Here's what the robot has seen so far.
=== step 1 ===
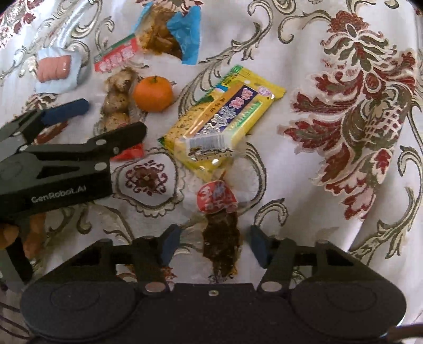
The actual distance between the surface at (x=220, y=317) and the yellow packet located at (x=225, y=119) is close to 143mm.
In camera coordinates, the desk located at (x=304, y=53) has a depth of 146mm.
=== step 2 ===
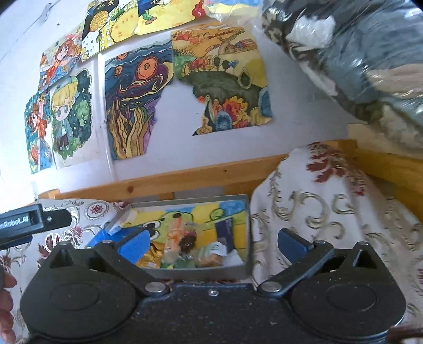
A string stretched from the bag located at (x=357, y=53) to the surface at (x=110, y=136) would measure 701mm.
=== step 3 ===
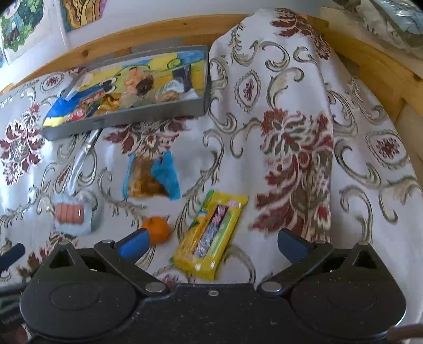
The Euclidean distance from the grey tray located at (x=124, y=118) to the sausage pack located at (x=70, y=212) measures 179mm.
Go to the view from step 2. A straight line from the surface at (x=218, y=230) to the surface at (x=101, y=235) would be 293mm long.
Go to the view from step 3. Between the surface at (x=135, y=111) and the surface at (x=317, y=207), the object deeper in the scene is the surface at (x=135, y=111).
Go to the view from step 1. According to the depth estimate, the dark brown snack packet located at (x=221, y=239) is 134mm from the camera.
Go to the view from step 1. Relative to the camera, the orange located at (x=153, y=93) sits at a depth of 156mm.
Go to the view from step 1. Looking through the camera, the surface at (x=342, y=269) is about 58mm away.
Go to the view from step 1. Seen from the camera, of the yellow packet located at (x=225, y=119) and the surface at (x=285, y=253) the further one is the yellow packet located at (x=225, y=119).
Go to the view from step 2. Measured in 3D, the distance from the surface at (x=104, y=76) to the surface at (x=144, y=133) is 278mm.
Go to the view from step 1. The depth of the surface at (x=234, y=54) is 178mm.
